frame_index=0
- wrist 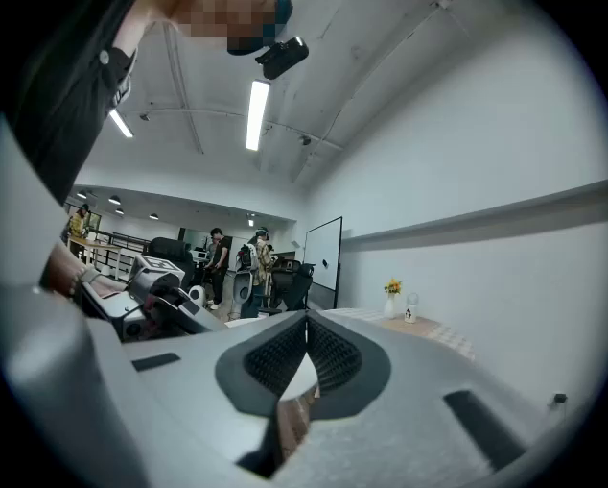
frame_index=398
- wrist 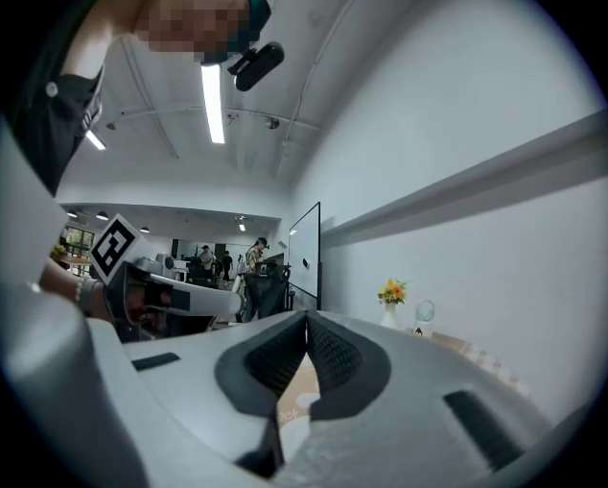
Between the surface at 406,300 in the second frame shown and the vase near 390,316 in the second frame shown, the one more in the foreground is the vase near 390,316 in the second frame shown.
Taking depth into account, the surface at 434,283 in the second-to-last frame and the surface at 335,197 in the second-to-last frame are 1.84 metres apart.
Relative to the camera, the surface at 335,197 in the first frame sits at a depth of 2.25 metres.
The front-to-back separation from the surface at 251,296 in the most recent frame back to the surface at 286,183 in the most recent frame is 1.68 metres.
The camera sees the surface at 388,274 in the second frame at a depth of 0.87 metres.
